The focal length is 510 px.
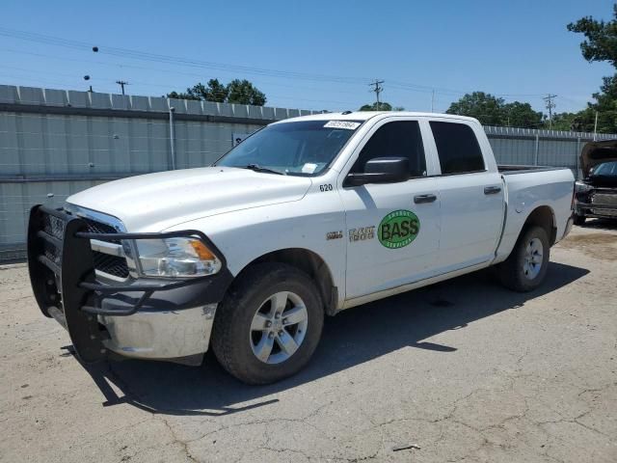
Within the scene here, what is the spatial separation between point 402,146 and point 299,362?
2145mm

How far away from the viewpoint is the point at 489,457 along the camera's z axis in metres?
2.88

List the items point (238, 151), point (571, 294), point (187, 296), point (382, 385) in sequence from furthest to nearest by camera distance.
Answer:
point (571, 294) → point (238, 151) → point (382, 385) → point (187, 296)

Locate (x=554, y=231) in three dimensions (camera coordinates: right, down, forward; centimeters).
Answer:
(310, -1, 648)

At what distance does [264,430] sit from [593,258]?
23.5 ft

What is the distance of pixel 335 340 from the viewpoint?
4645 millimetres

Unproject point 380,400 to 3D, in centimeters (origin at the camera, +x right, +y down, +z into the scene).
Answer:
(49, 115, 351)

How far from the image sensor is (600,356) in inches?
170

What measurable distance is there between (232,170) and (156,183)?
74 cm

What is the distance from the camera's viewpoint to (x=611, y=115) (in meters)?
50.2

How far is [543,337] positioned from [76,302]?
3950 millimetres

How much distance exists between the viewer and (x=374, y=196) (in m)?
4.19

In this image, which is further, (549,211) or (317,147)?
(549,211)

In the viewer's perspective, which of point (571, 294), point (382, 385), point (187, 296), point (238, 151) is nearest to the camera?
point (187, 296)

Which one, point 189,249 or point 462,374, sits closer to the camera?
point 189,249

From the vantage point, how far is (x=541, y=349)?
443 cm

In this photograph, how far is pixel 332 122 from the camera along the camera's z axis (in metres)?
4.62

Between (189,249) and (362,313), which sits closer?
(189,249)

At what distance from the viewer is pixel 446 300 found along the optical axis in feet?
19.3

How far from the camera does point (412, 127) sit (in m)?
4.79

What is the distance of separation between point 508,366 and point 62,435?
323 centimetres

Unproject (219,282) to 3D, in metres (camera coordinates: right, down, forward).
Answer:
(-0.57, 0.32, 3.27)

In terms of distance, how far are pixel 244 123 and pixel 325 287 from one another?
22.6ft
